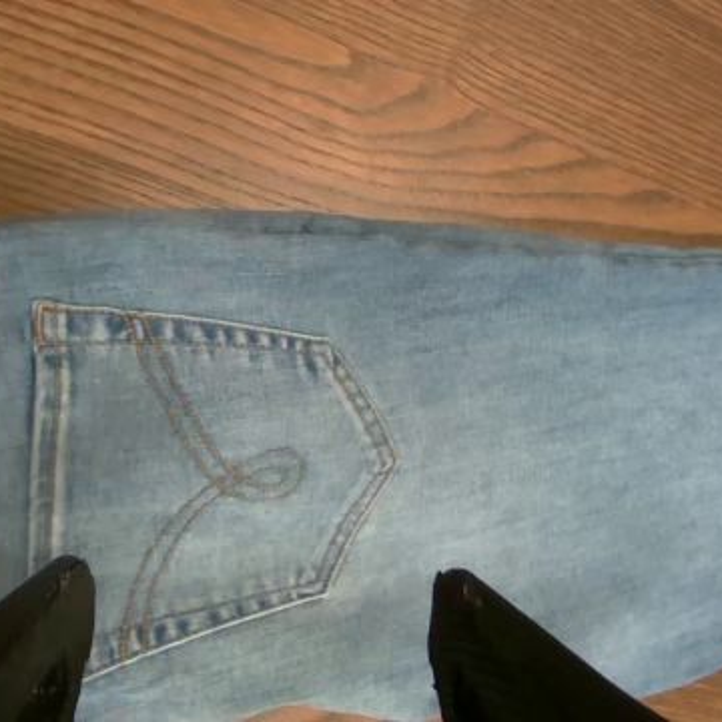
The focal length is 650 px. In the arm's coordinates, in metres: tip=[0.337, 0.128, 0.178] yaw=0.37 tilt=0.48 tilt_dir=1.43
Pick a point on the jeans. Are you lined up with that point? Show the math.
Jeans: pixel (285, 410)
Going straight down, the gripper lands at: (160, 432)
Gap right in the picture: about 0.053 m
Gap up in the picture: about 0.006 m
Picture right, in the arm's axes = (cos(yaw), sin(yaw)) = (cos(0.37), sin(0.37)) = (0.932, 0.362)
Picture up, in the arm's axes = (-sin(yaw), cos(yaw)) = (-0.362, 0.932)
Move = gap right * picture right + gap up * picture up = 0.053 * (0.932, 0.362) + 0.006 * (-0.362, 0.932) = (0.047, 0.025) m
New position = tip + move = (0.337, 0.128) + (0.047, 0.025) = (0.384, 0.153) m
Distance to move = sqrt(0.047^2 + 0.025^2) = 0.053 m
Lined up (within 0.02 m)? 0.053 >= 0.02, so no
